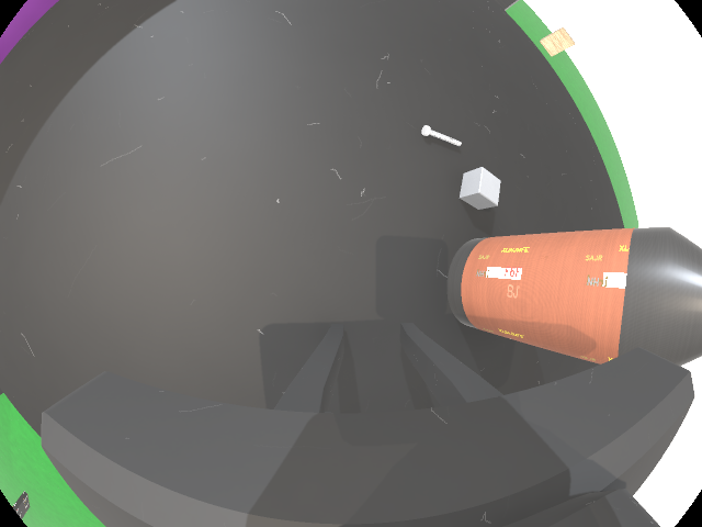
depth from camera for the cube at column 480, row 189
[centimeters] Reply in plain English.

The camera is separated from the cube at column 480, row 189 by 15.4 cm.

what is distance of the bottle at column 585, row 291 to the camera
[centimeters] Reply in plain English.

In camera coordinates, the bottle at column 585, row 291 has a depth of 7.7 cm.

What depth would a depth sensor at the camera report for the surface at column 298, row 175, in centimeters? Reply in plain English.

The depth at the surface at column 298, row 175 is 13.7 cm.

Which sits closer to the camera, the surface at column 565, row 134 or the bolt at column 428, row 132, in this frame? Reply in plain English.

Between the surface at column 565, row 134 and the bolt at column 428, row 132, the one more in the foreground is the bolt at column 428, row 132.

What distance separates the bolt at column 428, row 132 from the cube at column 480, row 189, in centimeters? Reply in plain English.

The distance separating the bolt at column 428, row 132 and the cube at column 480, row 189 is roughly 5.3 cm.

Give the depth of the surface at column 366, row 220 relative to the camera. [centimeters] Reply in plain English.

The surface at column 366, row 220 sits 15.0 cm from the camera.

